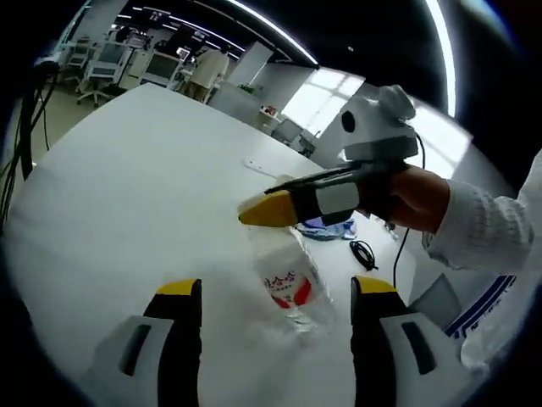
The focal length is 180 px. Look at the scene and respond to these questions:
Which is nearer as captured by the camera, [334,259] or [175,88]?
[334,259]

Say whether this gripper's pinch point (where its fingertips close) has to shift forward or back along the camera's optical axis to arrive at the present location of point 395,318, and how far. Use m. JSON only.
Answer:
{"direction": "back", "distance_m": 0.068}

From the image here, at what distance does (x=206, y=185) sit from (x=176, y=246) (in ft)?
0.491

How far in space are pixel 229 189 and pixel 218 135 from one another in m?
0.306

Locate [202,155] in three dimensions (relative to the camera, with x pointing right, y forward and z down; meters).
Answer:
(-0.170, 0.378, -0.106)

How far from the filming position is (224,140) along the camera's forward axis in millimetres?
540

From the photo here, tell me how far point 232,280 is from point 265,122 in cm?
363.7

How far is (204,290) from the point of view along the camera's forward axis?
0.521 feet

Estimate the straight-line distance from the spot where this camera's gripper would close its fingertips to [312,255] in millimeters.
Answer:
236

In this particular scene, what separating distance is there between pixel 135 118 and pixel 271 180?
425 mm

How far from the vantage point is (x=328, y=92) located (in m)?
3.436

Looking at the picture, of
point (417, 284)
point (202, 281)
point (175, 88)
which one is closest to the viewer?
point (202, 281)

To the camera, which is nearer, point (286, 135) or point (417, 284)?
point (417, 284)

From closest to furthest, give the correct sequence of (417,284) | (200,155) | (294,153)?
(200,155) < (294,153) < (417,284)

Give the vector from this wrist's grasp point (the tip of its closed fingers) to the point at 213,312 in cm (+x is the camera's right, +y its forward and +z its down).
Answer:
(-6.0, 2.1, 5.9)

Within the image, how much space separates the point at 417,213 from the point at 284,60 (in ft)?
22.166

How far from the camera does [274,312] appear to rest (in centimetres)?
18.7

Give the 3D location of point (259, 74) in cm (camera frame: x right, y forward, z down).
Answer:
(-62.2, 534.4, -469.7)

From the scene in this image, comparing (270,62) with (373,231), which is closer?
(373,231)

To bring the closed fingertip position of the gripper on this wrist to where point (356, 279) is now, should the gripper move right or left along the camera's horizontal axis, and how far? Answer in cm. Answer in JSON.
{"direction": "right", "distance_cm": 5.7}

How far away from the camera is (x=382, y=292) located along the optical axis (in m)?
0.081

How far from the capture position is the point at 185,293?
0.074 metres

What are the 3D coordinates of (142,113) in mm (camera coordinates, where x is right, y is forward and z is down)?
(-366, 340, -242)

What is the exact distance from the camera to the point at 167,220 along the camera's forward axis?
0.636 ft

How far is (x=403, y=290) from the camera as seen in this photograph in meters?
0.512

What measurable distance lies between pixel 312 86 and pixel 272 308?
15.896ft

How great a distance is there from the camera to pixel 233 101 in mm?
1407
